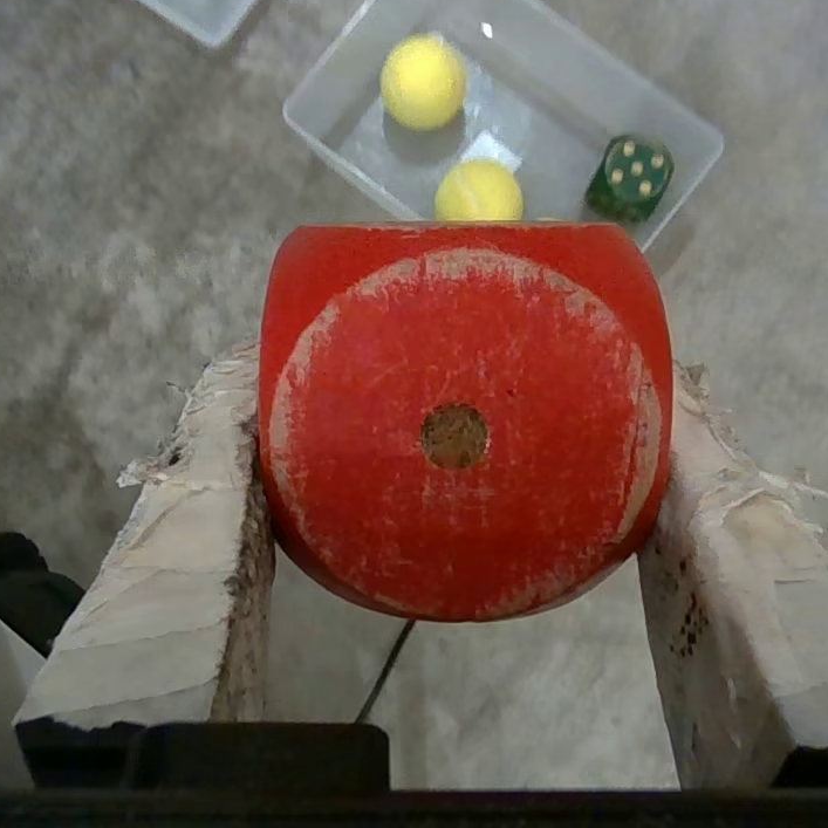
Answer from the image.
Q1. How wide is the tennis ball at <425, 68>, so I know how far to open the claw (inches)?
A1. 2.5

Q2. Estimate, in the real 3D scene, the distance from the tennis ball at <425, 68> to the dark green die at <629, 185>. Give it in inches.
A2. 6.7

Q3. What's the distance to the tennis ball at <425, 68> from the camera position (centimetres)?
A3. 54.5

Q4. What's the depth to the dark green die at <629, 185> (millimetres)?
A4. 540

